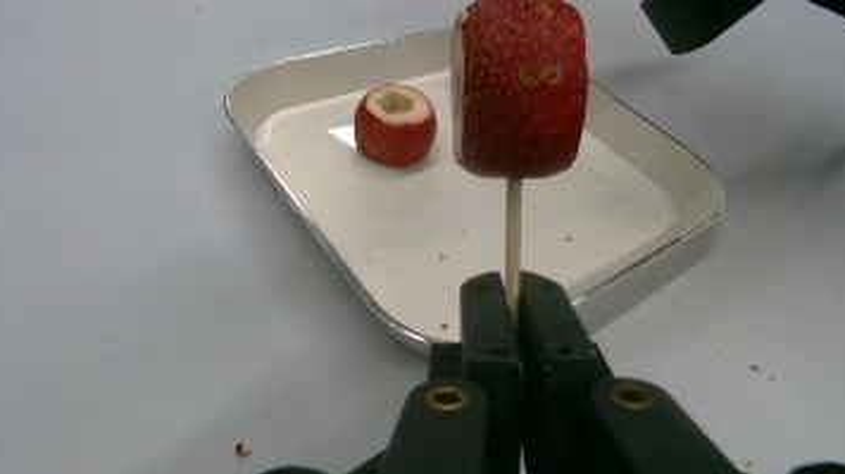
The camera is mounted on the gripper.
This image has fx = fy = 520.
<question>Up or down in the image: which way must the tray at x=405, y=222 move to reach the red fruit chunk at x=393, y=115?</question>
<answer>up</answer>
<question>Would the red fruit chunk be too wide for fingers opened to 7 cm?</question>
<answer>No.</answer>
